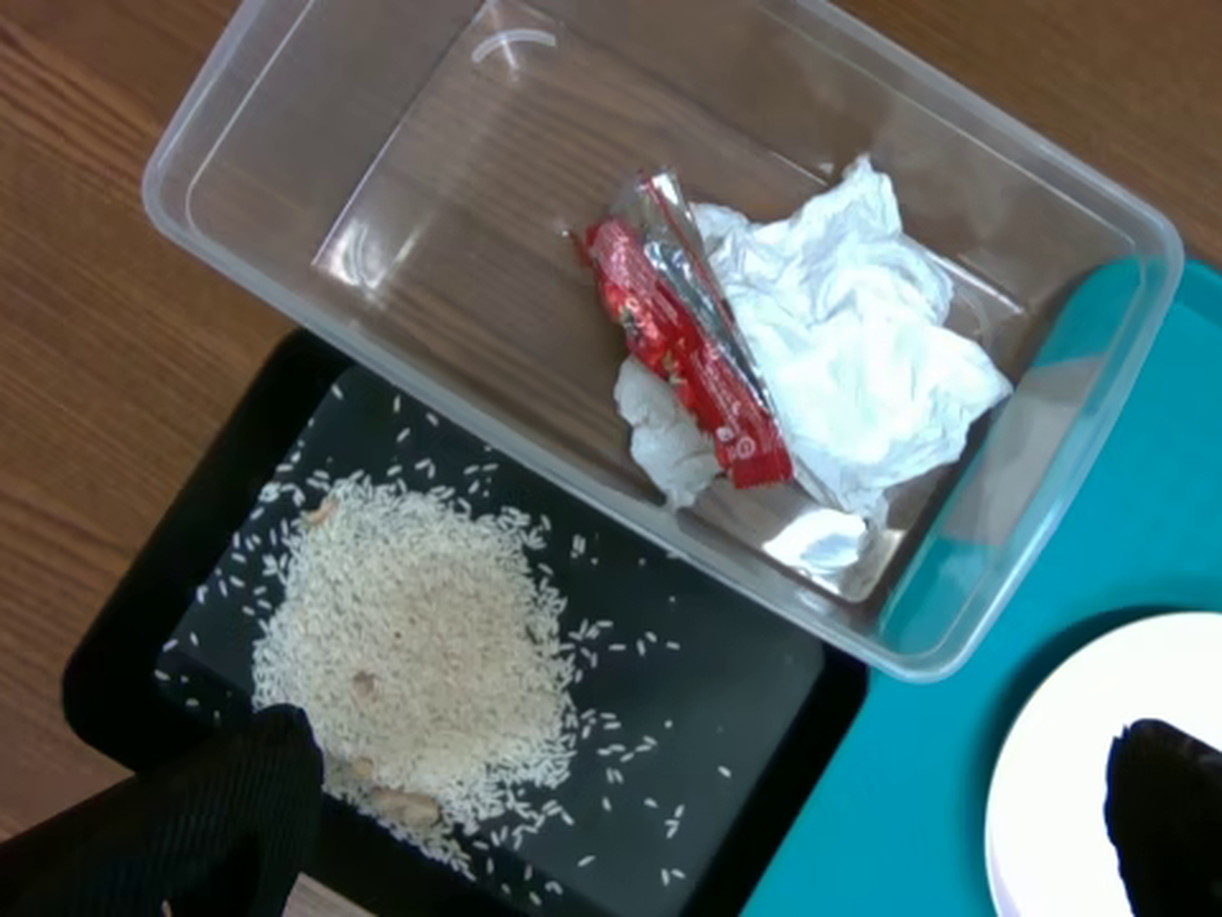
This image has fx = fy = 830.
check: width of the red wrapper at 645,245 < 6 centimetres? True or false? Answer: true
